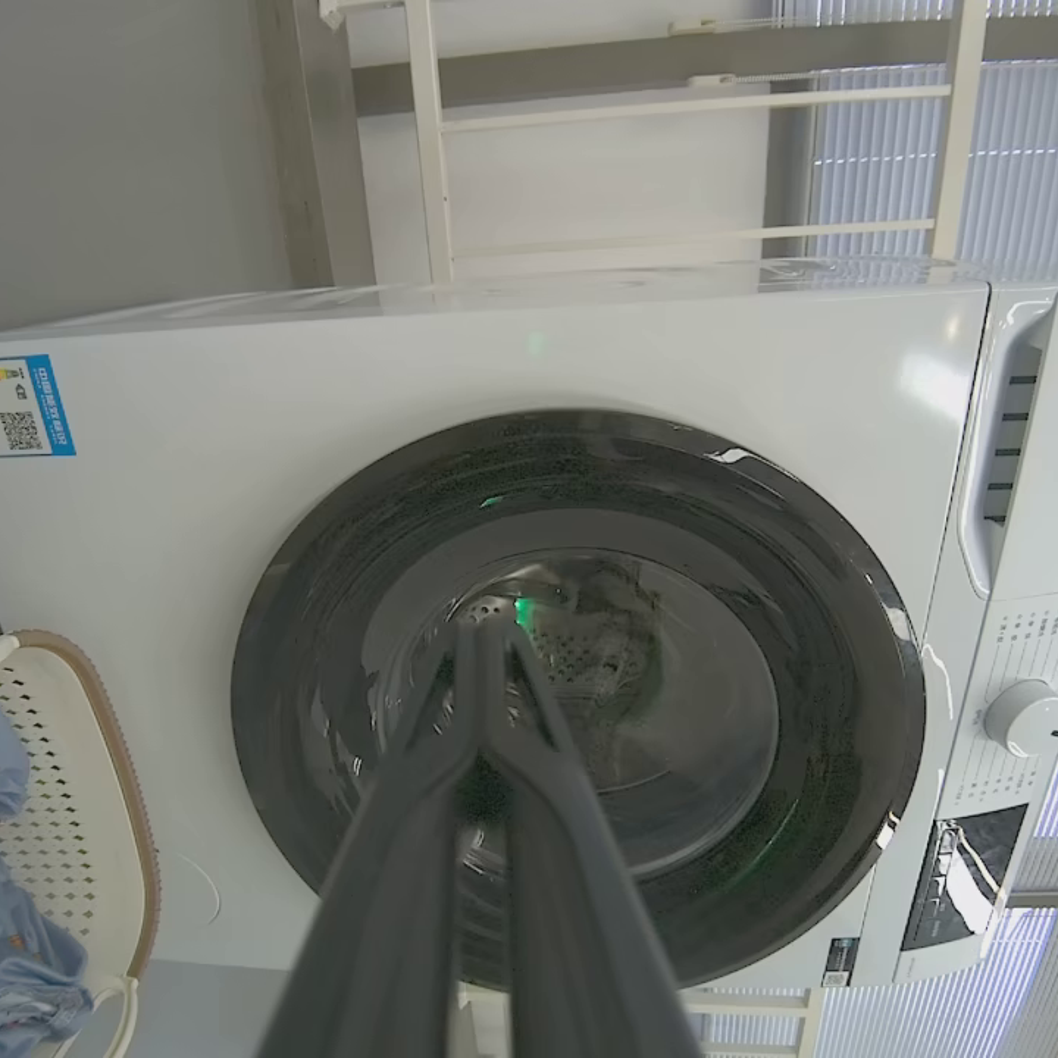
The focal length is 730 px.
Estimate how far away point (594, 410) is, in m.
0.398
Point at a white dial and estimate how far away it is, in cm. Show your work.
Position in the image: (1024, 719)
Opposite edges: (1006, 750), (1051, 688)
Span in the image = √((1051 − 1006)² + (750 − 688)²) = 77 px
Actual span ≈ 5.0 cm
Depth = focal length × actual span ÷ span in the image = 730 × 5.0 ÷ 77 = 47.4 cm
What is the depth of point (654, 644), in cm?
49.6
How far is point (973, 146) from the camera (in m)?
1.039
